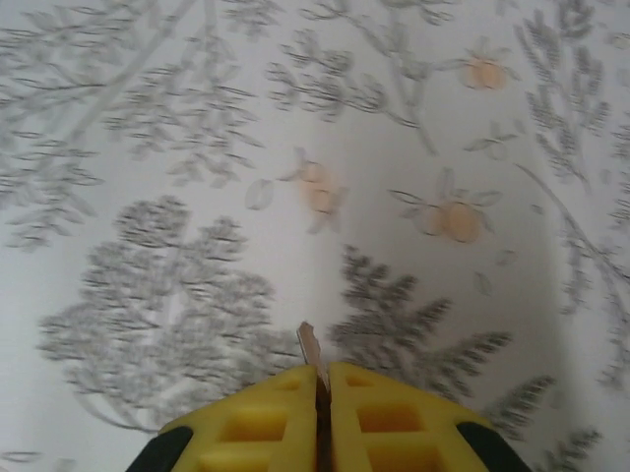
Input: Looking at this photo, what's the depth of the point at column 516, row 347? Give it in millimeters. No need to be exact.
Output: Estimated at 112 mm.
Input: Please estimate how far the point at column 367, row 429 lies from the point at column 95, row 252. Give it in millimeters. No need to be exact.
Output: About 75 mm, straight-line.
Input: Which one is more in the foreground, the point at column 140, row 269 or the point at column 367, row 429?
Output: The point at column 367, row 429, I think.
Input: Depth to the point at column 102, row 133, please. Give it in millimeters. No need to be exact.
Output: 101 mm, roughly.
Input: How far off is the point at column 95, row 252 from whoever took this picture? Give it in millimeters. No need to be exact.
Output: Maybe 94 mm.
